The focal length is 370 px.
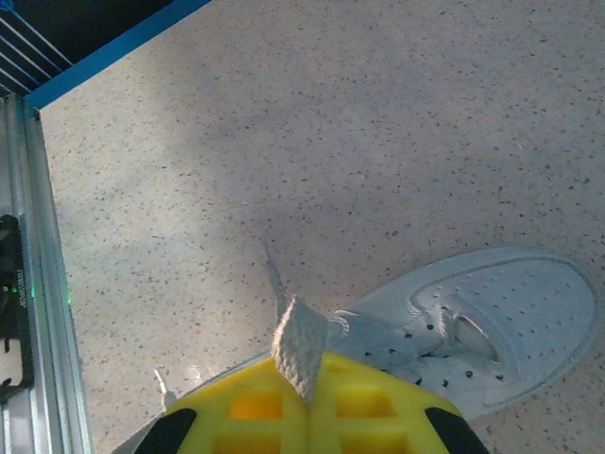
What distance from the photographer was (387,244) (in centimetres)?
29.2

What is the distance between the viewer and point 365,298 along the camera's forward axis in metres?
0.27

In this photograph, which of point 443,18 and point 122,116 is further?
point 122,116

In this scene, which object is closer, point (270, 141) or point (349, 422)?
point (349, 422)

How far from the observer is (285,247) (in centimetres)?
31.6

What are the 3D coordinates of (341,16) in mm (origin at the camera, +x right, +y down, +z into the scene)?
(41, -231, 395)

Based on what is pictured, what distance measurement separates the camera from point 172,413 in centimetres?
6.3

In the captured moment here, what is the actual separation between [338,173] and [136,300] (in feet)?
0.71

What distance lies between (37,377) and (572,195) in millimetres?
475

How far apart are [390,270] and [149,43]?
424 millimetres

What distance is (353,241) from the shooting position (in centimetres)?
30.1

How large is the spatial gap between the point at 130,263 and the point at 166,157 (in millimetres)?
117

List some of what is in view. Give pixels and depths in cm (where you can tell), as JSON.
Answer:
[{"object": "pale lace", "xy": [301, 345]}, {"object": "perforated shoe", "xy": [482, 317], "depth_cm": 19.4}]

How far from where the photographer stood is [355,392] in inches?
2.80

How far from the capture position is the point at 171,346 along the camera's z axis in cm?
31.1

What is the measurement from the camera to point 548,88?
0.988ft

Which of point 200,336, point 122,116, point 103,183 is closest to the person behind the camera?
point 200,336

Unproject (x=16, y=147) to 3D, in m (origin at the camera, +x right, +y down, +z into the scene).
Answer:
(-0.372, -0.108, 0.474)
